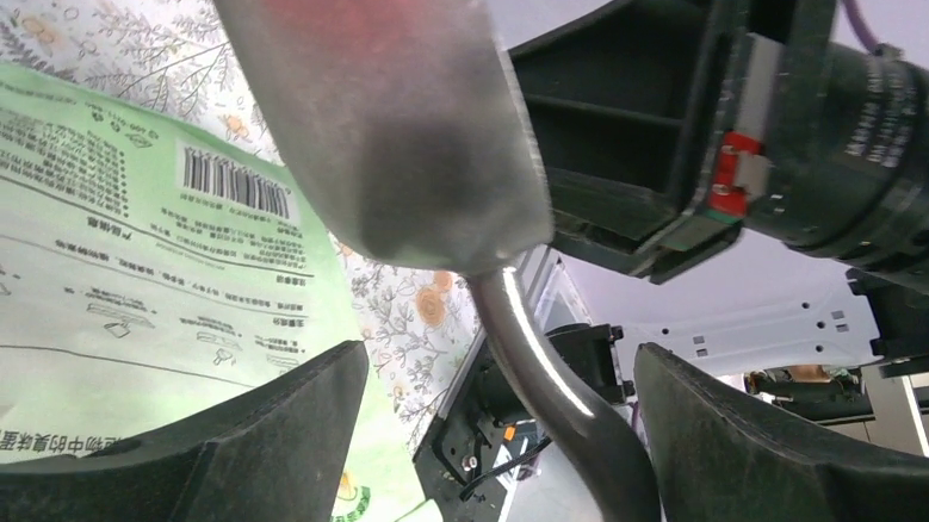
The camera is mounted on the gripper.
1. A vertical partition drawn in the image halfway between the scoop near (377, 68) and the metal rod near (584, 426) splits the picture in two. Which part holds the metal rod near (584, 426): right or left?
right
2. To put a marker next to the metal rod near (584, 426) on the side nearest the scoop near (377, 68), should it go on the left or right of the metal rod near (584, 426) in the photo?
left
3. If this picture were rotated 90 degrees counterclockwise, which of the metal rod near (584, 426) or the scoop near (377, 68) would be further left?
the scoop
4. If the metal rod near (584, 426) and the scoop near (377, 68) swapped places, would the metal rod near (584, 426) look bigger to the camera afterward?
yes
